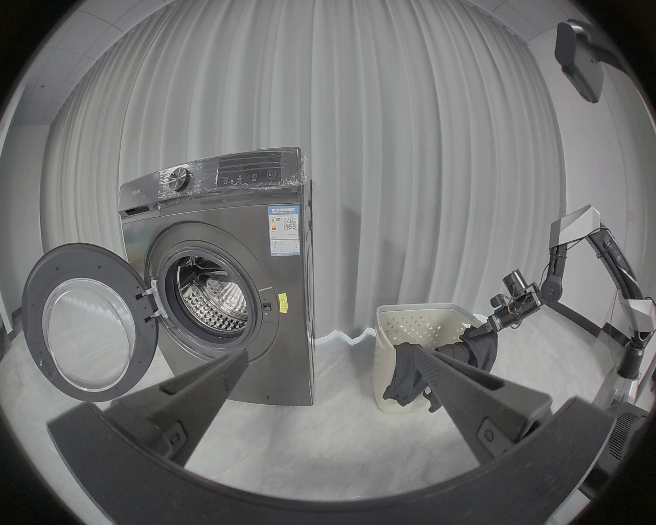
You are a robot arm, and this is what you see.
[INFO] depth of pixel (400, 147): 720 millimetres.
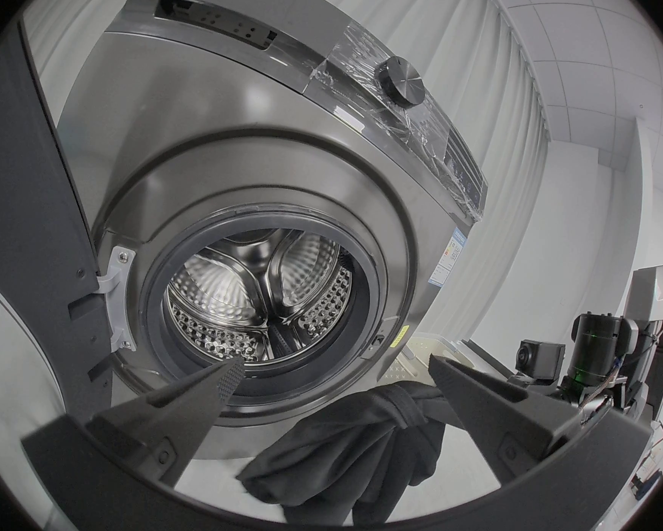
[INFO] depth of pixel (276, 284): 570 millimetres.
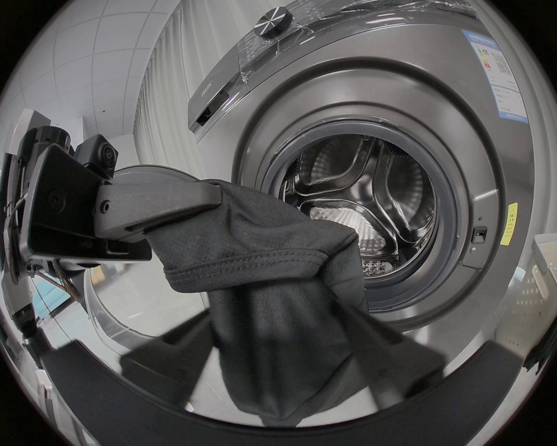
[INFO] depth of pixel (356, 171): 423 millimetres.
